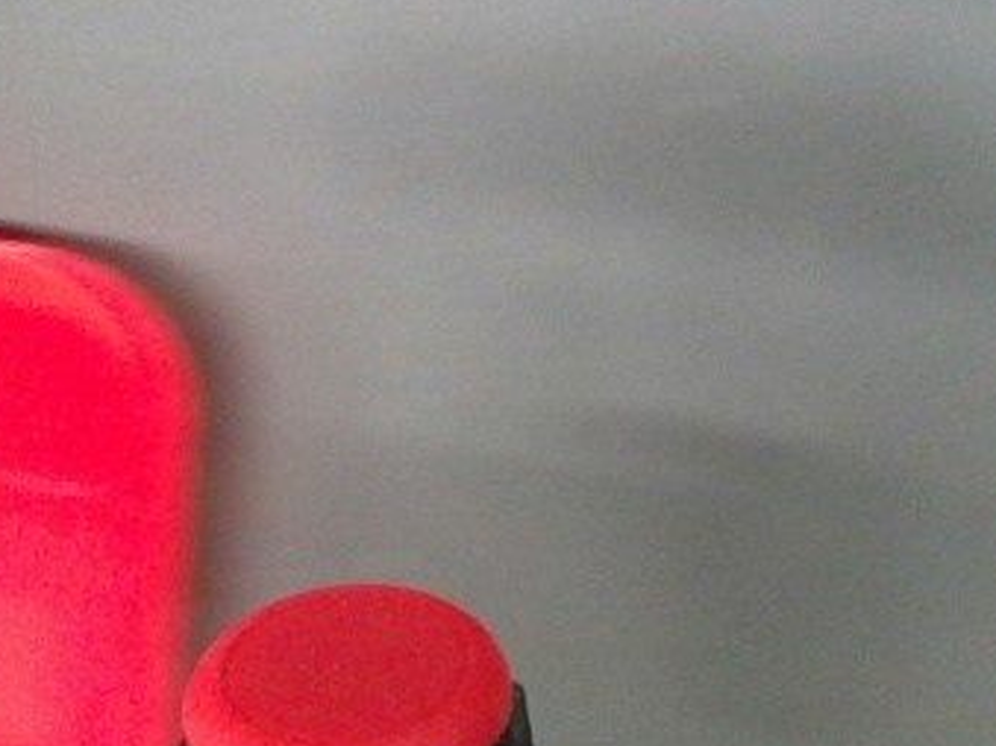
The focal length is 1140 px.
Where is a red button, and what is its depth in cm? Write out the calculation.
Location: (348, 700)
Edge pixels: (183, 703), (509, 703)
Apparent size = 509 - 183 = 326 px
Physical size ≈ 3.7 cm
Distance = focal length × physical size / apparent size = 1140 × 3.7 / 326 = 12.9 cm
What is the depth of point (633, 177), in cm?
25.4
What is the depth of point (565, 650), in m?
0.30
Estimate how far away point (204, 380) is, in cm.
28.4
